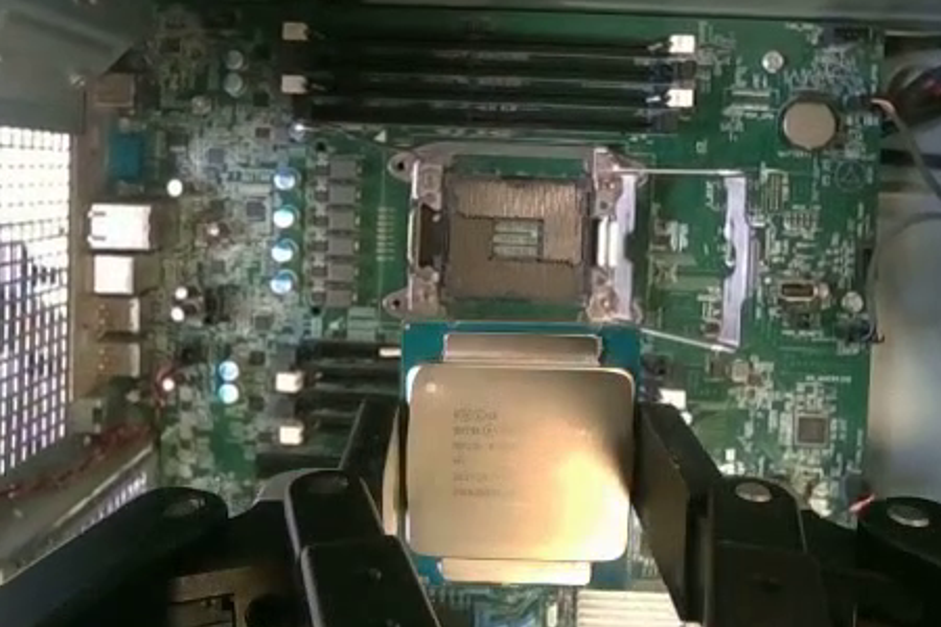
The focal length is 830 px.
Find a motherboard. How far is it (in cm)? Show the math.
Location: (394, 189)
Opposite edges: (144, 307), (869, 339)
Apparent size = sqrt((869 - 144)^2 + (339 - 307)^2) = 726 px
Real size ≈ 28.9 cm
Distance = focal length * real size / apparent size = 830 * 28.9 / 726 = 33.0 cm
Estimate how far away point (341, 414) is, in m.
0.33
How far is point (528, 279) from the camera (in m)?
0.33
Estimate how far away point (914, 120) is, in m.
0.33
